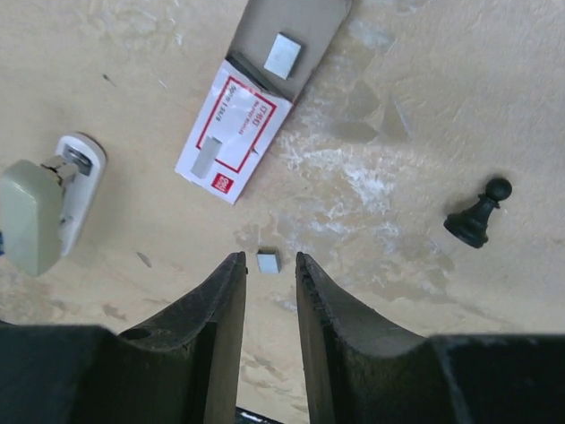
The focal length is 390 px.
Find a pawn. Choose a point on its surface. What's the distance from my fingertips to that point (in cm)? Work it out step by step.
Where the fingertips would meet: pixel (267, 283), depth ≈ 14.8 cm
Pawn: pixel (466, 222), depth ≈ 18.2 cm
Ahead = object depth - fingertip depth = 18.2 - 14.8 = 3.4 cm
Right of the fingertips ≈ 9.4 cm
Down from the fingertips ≈ -2.2 cm
Total distance = √(ahead² + right² + down²) = √(3.4² + 9.4² + (-2.2)²) = 10.2 cm
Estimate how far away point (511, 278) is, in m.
0.205
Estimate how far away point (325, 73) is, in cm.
17.9
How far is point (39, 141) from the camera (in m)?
0.249
